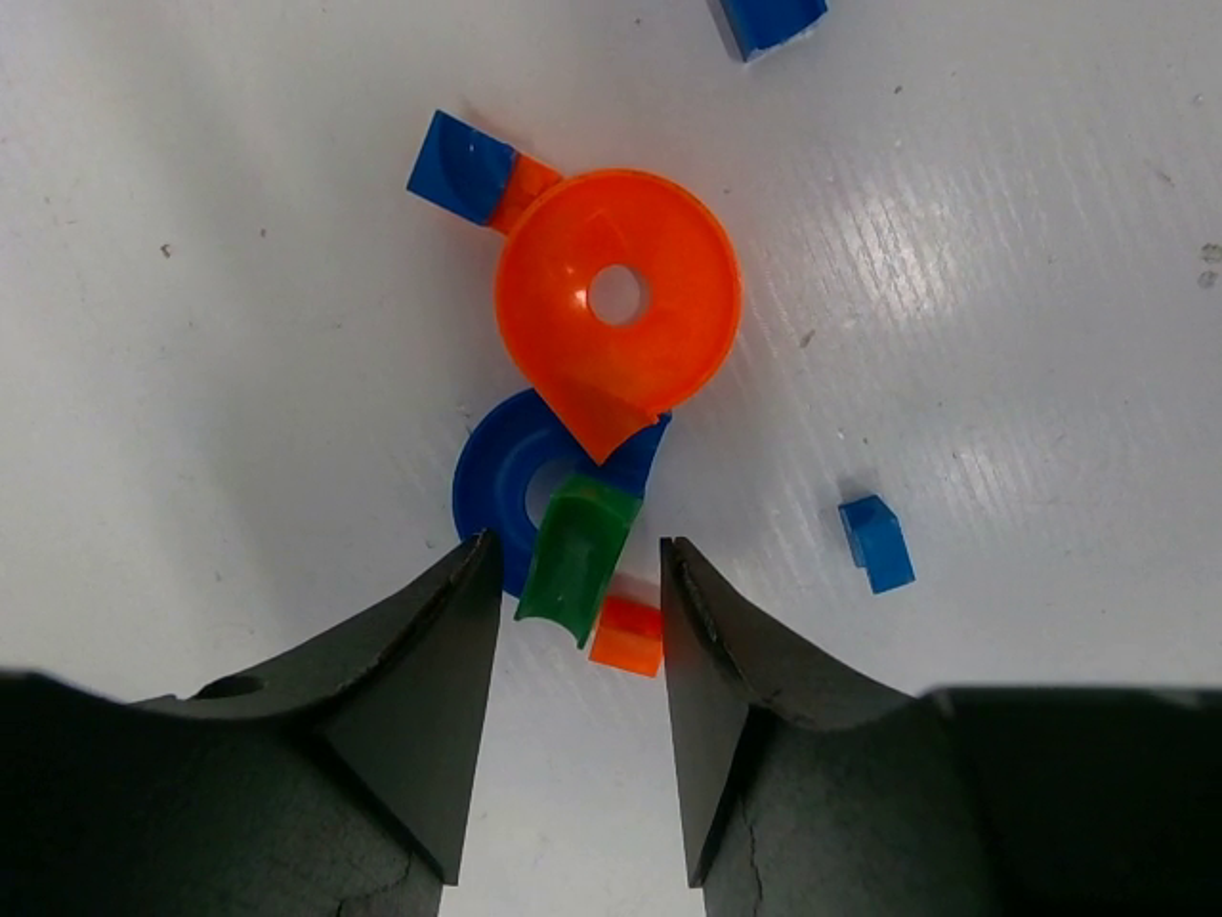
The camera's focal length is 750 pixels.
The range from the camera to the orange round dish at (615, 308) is 0.155 m.
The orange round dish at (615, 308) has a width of 0.046 m.
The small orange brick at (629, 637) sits 0.169 m from the camera.
